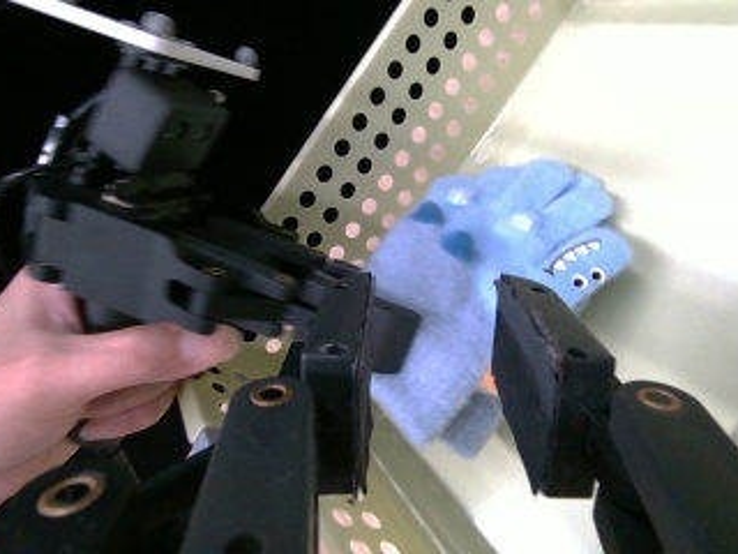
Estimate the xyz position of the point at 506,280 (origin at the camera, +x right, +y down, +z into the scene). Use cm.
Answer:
(2.9, 0.1, 10.4)

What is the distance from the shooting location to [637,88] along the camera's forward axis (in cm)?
22.0

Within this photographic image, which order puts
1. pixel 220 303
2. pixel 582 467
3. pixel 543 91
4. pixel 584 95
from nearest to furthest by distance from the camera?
pixel 582 467 → pixel 220 303 → pixel 584 95 → pixel 543 91

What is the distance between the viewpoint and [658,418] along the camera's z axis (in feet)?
0.200

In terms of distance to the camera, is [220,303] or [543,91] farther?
[543,91]

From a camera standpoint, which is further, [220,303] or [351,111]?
[351,111]

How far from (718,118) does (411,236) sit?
13.0 cm

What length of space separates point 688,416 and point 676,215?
0.500 feet

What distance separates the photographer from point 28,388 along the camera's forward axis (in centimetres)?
16.4

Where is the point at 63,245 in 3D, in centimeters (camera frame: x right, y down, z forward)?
(-9.5, -1.0, 15.8)

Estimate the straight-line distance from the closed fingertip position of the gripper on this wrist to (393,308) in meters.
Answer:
0.057

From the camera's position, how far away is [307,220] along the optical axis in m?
0.252

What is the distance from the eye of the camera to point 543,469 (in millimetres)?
76

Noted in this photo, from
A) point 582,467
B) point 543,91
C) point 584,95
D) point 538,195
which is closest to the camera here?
point 582,467

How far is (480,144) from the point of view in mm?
277

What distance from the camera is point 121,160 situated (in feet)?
0.536

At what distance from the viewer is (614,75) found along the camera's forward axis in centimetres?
23.3

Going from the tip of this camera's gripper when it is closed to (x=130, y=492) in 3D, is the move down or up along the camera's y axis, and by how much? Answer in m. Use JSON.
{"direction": "down", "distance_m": 0.018}

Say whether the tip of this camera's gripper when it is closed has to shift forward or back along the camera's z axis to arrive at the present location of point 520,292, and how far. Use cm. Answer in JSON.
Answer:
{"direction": "back", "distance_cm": 1.7}

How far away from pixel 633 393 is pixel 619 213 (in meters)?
0.159

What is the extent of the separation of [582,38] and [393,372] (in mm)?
206

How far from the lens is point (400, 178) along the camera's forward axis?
0.266m

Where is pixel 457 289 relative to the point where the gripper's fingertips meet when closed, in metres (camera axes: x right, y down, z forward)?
(0.018, -0.002, 0.061)

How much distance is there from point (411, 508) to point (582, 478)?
6.30 inches

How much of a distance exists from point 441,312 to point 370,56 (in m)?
0.135

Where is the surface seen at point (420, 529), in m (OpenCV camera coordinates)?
(0.022, 0.106, 0.209)
